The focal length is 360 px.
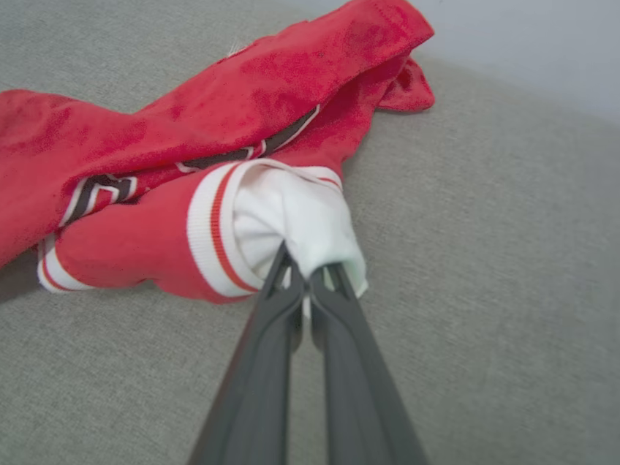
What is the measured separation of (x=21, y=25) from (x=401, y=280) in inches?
14.08

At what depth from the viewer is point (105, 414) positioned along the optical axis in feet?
0.55

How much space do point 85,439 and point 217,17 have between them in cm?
31.8

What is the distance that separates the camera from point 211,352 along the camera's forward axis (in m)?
0.18

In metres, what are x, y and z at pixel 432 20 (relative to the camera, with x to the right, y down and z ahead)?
(0.148, -0.257, 0.424)

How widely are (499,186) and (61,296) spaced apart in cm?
27.4

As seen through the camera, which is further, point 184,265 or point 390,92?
point 390,92

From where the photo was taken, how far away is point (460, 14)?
1.333 feet

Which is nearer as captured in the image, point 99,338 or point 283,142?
point 99,338

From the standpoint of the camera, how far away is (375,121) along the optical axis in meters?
0.26

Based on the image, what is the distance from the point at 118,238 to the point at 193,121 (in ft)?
0.29

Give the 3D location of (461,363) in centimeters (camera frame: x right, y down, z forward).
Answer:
(7.9, 6.8, 18.8)

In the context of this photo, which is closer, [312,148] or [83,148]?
[83,148]

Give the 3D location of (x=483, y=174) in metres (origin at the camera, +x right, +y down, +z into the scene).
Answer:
(0.119, -0.040, 0.246)

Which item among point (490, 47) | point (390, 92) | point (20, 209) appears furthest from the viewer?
point (490, 47)

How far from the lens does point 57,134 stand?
165 millimetres

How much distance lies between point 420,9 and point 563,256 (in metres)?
0.34

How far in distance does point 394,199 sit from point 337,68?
0.09 metres

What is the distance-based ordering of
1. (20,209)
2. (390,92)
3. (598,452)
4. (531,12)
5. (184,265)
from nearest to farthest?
(184,265), (20,209), (598,452), (390,92), (531,12)

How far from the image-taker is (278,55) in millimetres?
207

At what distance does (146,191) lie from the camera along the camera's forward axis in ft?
0.53

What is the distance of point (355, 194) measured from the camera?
0.741ft

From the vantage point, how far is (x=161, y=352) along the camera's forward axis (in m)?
0.18
